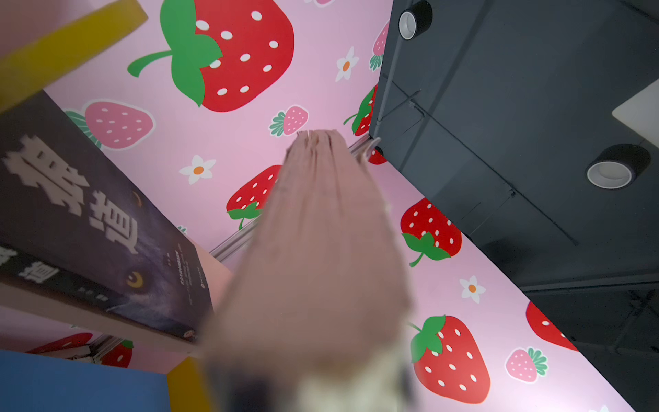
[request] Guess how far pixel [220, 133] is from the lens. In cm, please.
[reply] Approximately 40.0 centimeters.
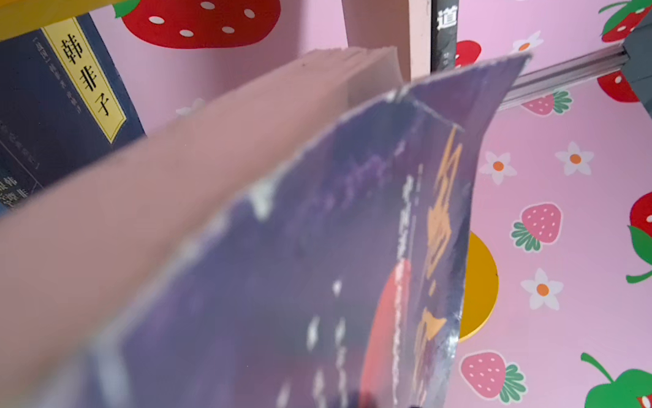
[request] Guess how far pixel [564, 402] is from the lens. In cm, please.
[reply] Approximately 64.2 centimeters.
